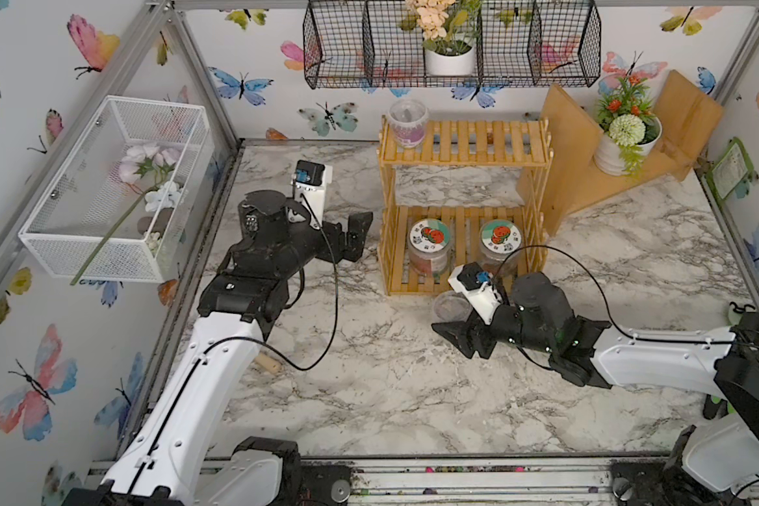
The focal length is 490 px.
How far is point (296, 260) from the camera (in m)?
0.646
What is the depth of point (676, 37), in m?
1.036
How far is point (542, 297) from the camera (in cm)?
65.4
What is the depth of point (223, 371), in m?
0.484
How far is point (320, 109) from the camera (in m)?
1.199
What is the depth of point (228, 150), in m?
1.259
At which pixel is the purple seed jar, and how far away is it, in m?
(408, 116), 0.807 m
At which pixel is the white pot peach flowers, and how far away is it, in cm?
(446, 19), 84.2 cm
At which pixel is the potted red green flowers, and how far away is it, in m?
(626, 115), 0.959 m
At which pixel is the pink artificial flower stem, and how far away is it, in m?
(147, 165), 0.759 m
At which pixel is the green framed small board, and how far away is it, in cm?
(734, 166), 112.5 cm
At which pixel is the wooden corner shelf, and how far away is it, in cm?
(566, 177), 95.5 cm
